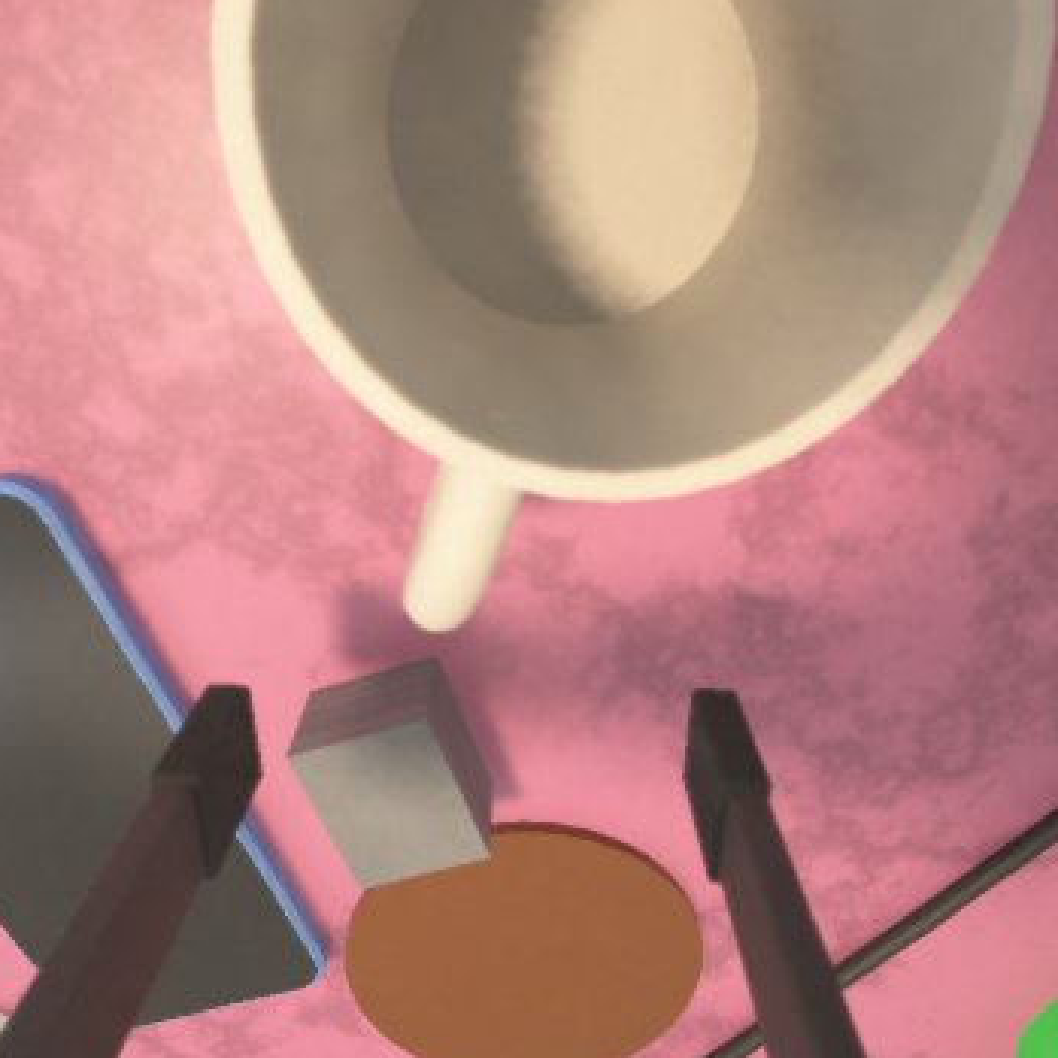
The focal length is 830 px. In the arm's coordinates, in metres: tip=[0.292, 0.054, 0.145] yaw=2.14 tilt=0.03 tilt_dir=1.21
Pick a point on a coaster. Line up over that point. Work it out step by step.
Coaster: at (529, 956)
Spot straight below the gripper: (481, 609)
Gap right in the image ≈ 0.011 m
Gap up in the image ≈ -0.109 m
Image right, in the arm's axes = (cos(yaw), sin(yaw)) = (cos(2.14), sin(2.14)) = (-0.539, 0.842)
Image up, in the arm's axes = (-sin(yaw), cos(yaw)) = (-0.842, -0.539)
Move = gap right × image right + gap up × image up = 0.011 × (-0.539, 0.842) + (-0.109) × (-0.842, -0.539) = (0.086, 0.068) m
Goal = tip + move = (0.292, 0.054) + (0.086, 0.068) = (0.378, 0.122) m
Distance to move = √(0.086² + 0.068²) = 0.110 m
Lined up before moving (within 0.02 m)? 0.110 ≥ 0.02, so no
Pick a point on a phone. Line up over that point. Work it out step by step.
Phone: at (16, 719)
Spot straight below the gripper: (481, 609)
Gap right in the image ≈ -0.108 m
Gap up in the image ≈ -0.024 m
Image right, in the arm's axes = (cos(yaw), sin(yaw)) = (cos(2.14), sin(2.14)) = (-0.539, 0.842)
Image up, in the arm's axes = (-sin(yaw), cos(yaw)) = (-0.842, -0.539)
Move = gap right × image right + gap up × image up = -0.108 × (-0.539, 0.842) + (-0.024) × (-0.842, -0.539) = (0.078, -0.078) m
Goal = tip + move = (0.292, 0.054) + (0.078, -0.078) = (0.370, -0.024) m
Distance to move = √(0.078² + (-0.078)²) = 0.110 m
Lined up before moving (within 0.02 m)? 0.110 ≥ 0.02, so no
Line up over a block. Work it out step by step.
Block: at (395, 774)
Spot straight below the gripper: (481, 609)
Gap right in the image ≈ -0.019 m
Gap up in the image ≈ -0.027 m
Image right, in the arm's axes = (cos(yaw), sin(yaw)) = (cos(2.14), sin(2.14)) = (-0.539, 0.842)
Image up, in the arm's axes = (-sin(yaw), cos(yaw)) = (-0.842, -0.539)
Move = gap right × image right + gap up × image up = -0.019 × (-0.539, 0.842) + (-0.027) × (-0.842, -0.539) = (0.033, -0.001) m
Goal = tip + move = (0.292, 0.054) + (0.033, -0.001) = (0.325, 0.053) m
Distance to move = √(0.033² + (-0.001)²) = 0.033 m
Lined up before moving (within 0.02 m)? 0.033 ≥ 0.02, so no
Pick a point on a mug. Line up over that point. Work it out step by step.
Mug: at (626, 134)
Spot straight below the gripper: (481, 609)
Gap right in the image ≈ 0.026 m
Gap up in the image ≈ 0.097 m
Image right, in the arm's axes = (cos(yaw), sin(yaw)) = (cos(2.14), sin(2.14)) = (-0.539, 0.842)
Image up, in the arm's axes = (-sin(yaw), cos(yaw)) = (-0.842, -0.539)
Move = gap right × image right + gap up × image up = 0.026 × (-0.539, 0.842) + 0.097 × (-0.842, -0.539) = (-0.096, -0.030) m
Goal = tip + move = (0.292, 0.054) + (-0.096, -0.030) = (0.196, 0.024) m
Distance to move = √((-0.096)² + (-0.030)²) = 0.101 m
Lined up before moving (within 0.02 m)? 0.101 ≥ 0.02, so no
